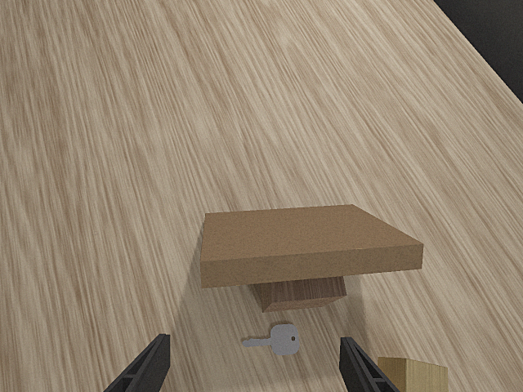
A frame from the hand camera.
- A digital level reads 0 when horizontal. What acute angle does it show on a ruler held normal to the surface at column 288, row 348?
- 90 degrees
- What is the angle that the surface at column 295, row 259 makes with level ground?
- 36 degrees
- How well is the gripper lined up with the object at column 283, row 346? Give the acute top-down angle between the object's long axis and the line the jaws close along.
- 6 degrees
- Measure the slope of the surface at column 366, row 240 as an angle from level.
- 54 degrees
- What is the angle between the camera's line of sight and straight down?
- 25 degrees
